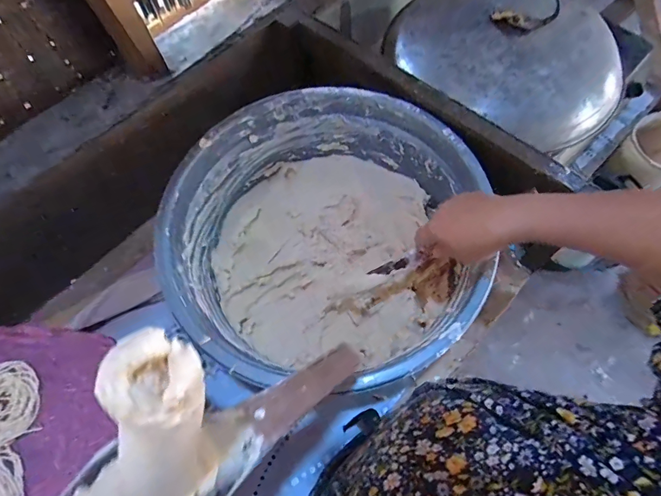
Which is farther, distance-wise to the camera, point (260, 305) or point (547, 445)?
point (260, 305)

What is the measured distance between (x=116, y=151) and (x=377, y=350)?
493mm

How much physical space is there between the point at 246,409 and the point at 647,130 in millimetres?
1714

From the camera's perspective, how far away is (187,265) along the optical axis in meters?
0.53

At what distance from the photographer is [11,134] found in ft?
2.21

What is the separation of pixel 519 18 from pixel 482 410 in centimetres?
70.9

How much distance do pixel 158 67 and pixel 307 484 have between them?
664 mm

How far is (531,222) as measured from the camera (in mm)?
352

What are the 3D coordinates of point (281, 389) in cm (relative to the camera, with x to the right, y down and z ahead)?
(-3.3, 9.8, 28.1)

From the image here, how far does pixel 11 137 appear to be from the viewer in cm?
67.5

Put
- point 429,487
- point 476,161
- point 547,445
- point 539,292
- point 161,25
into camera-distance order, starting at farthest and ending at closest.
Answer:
point 539,292 > point 161,25 > point 476,161 > point 429,487 > point 547,445

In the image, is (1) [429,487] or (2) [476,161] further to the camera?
(2) [476,161]

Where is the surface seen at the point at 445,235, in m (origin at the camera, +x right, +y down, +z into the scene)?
(0.120, -0.013, 0.411)

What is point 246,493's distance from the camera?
53.1 cm

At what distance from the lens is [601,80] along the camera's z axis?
71.2 cm

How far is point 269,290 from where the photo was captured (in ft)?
1.96

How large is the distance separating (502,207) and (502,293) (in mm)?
281

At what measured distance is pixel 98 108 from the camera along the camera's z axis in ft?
2.26

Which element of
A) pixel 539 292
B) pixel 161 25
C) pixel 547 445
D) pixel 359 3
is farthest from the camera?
pixel 539 292

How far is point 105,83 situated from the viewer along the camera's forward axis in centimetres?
70.2

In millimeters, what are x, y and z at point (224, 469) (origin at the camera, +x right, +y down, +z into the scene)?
(-59, 124, 229)

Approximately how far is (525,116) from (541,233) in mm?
415
